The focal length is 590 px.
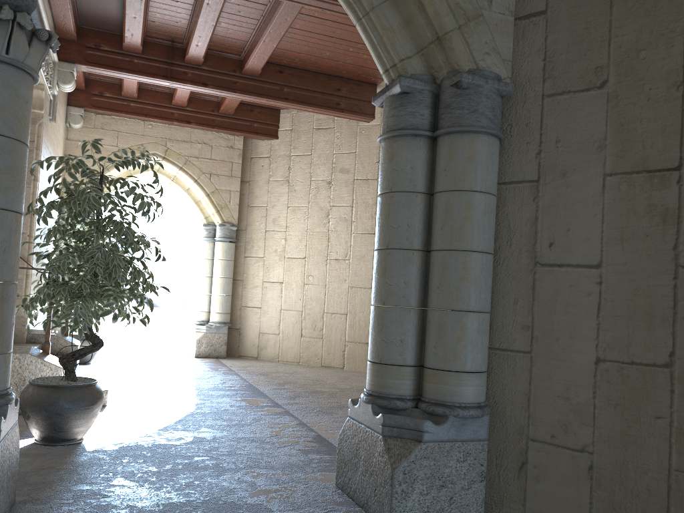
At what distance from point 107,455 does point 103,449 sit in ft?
0.43

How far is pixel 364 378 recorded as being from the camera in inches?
259

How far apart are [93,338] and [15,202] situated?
1406 millimetres

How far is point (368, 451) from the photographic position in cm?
237

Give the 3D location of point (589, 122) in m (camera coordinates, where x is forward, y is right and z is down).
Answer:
(2.23, 0.93, -0.61)

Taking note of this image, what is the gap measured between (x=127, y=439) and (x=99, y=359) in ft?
12.8

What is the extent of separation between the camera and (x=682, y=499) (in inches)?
76.8

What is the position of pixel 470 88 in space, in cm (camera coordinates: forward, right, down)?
(229, 50, -76)

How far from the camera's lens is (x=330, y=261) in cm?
747

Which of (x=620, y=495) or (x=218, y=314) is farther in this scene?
(x=218, y=314)

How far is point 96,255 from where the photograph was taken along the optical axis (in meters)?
3.00

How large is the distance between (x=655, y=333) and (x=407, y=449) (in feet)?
3.15

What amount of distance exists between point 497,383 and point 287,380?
12.6ft

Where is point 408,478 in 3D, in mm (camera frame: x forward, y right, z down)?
(2172, 244, 714)

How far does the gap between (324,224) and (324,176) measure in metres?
0.63

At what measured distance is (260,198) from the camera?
794 centimetres

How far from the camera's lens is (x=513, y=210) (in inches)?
94.7

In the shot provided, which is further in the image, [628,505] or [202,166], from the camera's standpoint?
[202,166]

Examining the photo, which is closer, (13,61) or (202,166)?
(13,61)

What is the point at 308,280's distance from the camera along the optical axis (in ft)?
24.8

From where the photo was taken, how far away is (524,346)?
234cm

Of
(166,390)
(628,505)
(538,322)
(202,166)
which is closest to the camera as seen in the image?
(628,505)

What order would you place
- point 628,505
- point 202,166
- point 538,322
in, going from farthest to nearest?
1. point 202,166
2. point 538,322
3. point 628,505
